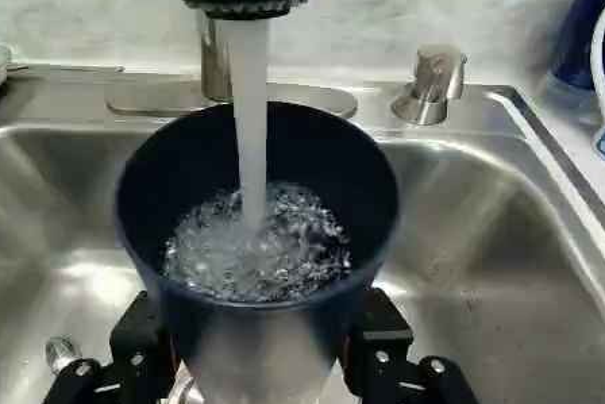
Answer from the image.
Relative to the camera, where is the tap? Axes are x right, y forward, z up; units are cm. (16.2, 28.2, 11.9)
